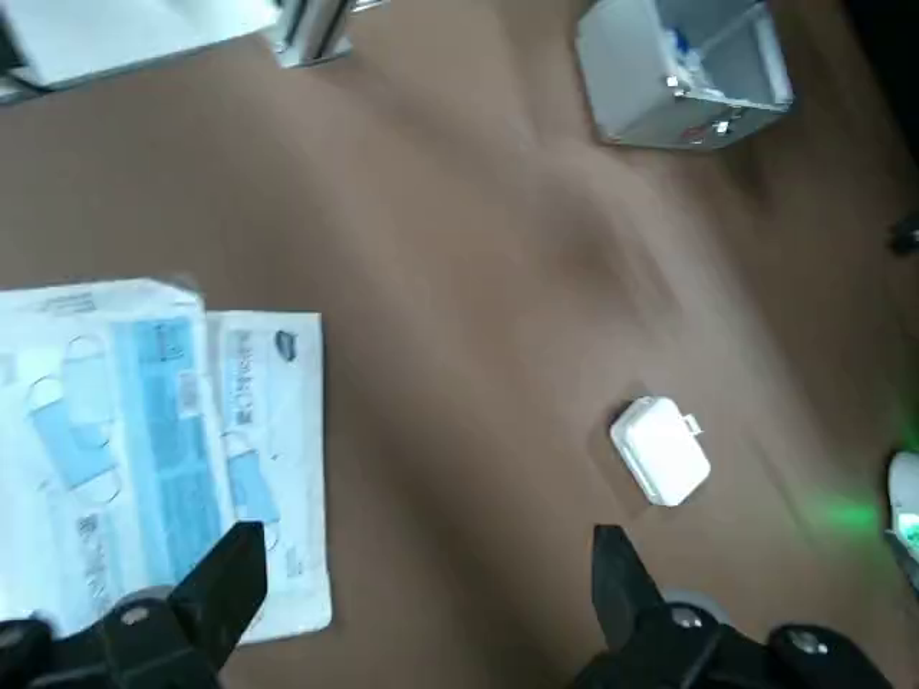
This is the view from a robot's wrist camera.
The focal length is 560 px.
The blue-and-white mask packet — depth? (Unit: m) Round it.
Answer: 0.38 meters.
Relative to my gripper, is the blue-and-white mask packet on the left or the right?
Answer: Left.
